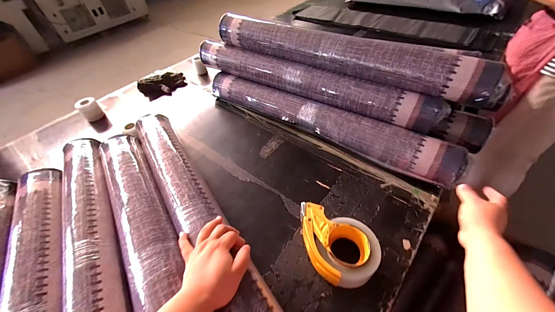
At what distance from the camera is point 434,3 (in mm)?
1290

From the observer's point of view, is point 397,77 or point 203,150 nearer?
point 397,77

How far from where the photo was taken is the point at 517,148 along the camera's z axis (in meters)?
0.970

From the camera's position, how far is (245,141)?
748 millimetres

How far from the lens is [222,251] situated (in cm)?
38.2

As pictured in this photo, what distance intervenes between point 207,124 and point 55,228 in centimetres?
47.6

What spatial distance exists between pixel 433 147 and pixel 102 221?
74.4cm

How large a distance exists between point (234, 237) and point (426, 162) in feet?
1.498

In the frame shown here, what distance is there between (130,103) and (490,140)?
1.498 meters

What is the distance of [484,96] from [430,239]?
17.22 inches

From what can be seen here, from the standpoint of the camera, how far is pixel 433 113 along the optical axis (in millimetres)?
559

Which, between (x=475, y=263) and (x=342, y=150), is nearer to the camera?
(x=475, y=263)

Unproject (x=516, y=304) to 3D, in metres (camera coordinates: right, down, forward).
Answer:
(0.289, 0.179, 0.292)

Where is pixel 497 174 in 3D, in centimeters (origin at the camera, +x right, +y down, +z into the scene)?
(95.4, 7.9, 104.6)

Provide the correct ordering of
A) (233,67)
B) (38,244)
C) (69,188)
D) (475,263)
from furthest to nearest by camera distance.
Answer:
(233,67) > (69,188) > (38,244) > (475,263)

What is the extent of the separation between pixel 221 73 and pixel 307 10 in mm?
924

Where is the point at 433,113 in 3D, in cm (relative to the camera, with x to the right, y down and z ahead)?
(36.2, -9.8, 55.9)

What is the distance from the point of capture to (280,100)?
0.751 m

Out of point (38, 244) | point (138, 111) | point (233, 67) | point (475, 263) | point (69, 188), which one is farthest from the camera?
point (138, 111)

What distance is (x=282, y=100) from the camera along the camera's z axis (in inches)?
29.39

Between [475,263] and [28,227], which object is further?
[28,227]

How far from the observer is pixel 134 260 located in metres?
0.444

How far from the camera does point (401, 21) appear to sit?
1.206m
